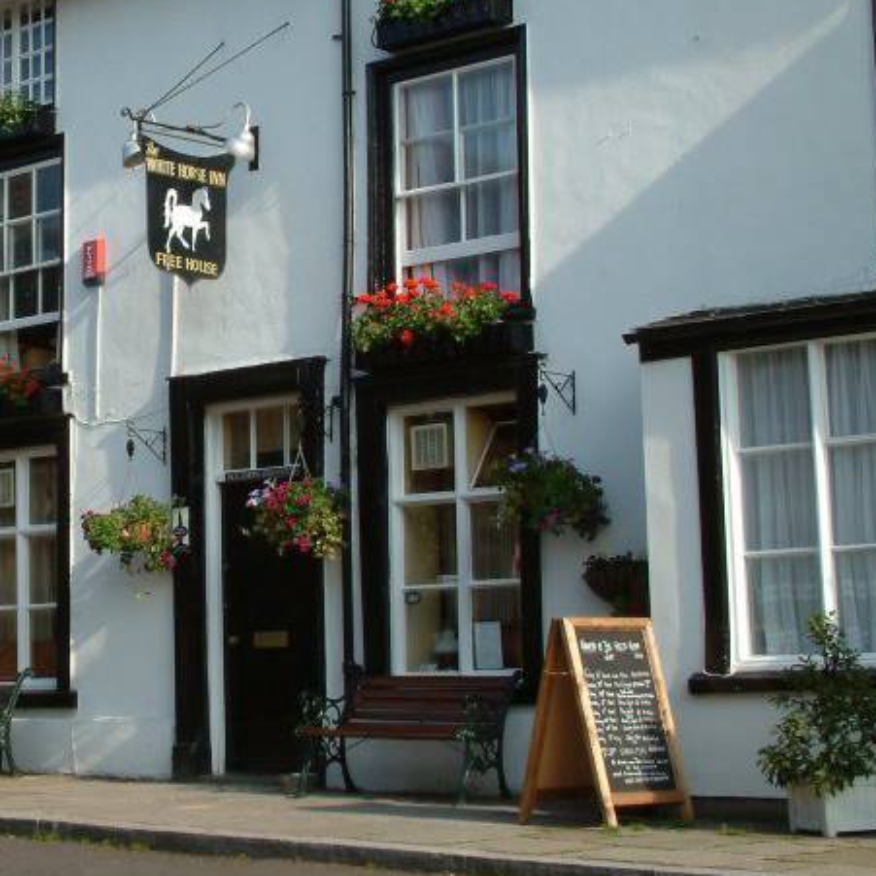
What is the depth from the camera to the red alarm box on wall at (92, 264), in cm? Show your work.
Edges: (93, 237), (94, 286)
Physical span across the view ≈ 40.7 cm
Span in the image = √((94 − 93)² + (286 − 237)²) = 49 px
Focal length ≈ 2000 px
Distance from the camera = focal length × physical span / span in the image = 2000 × 40.7 / 49 = 1661.2 cm
